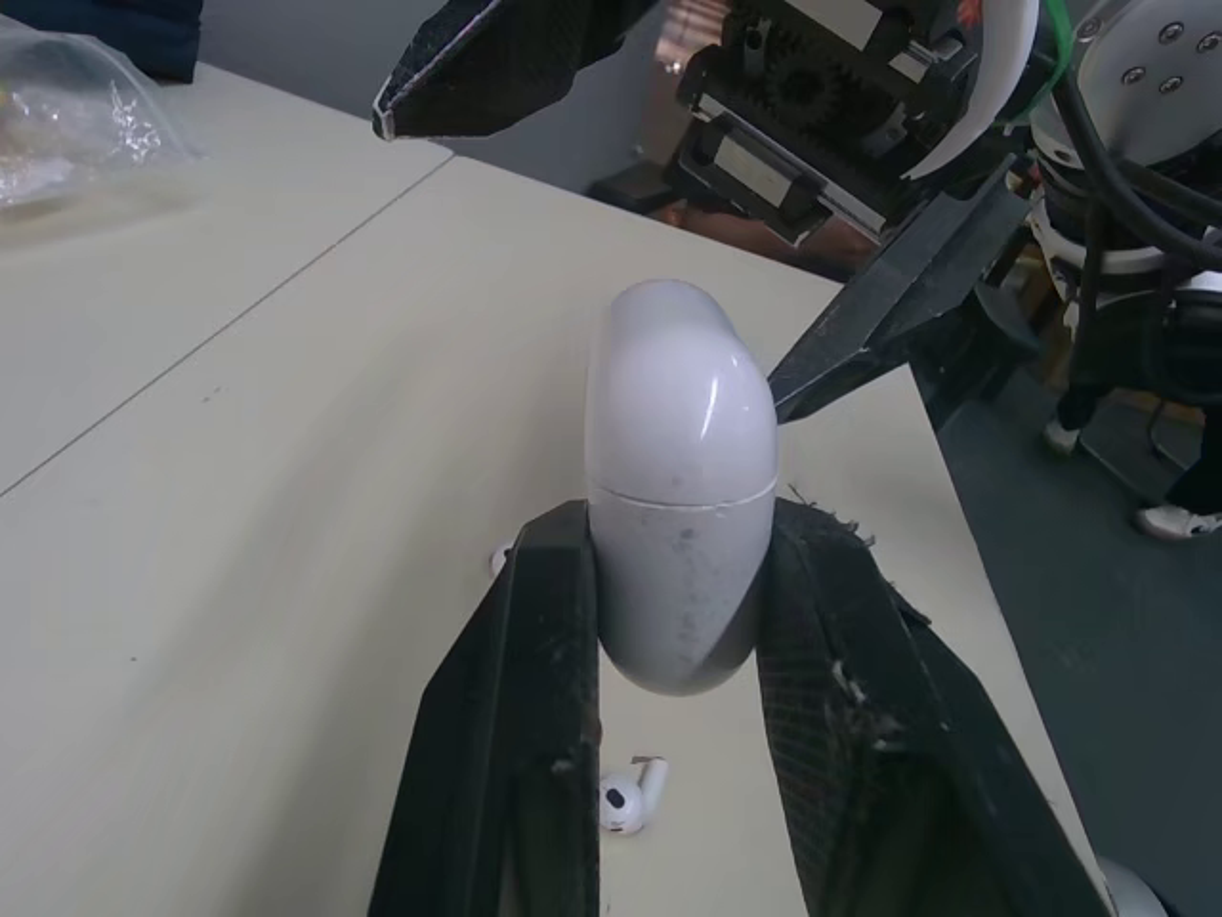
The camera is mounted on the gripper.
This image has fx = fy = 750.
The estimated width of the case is 2.0 centimeters.
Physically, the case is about 4.8 centimeters in length.
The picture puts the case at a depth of 7.3 centimeters.
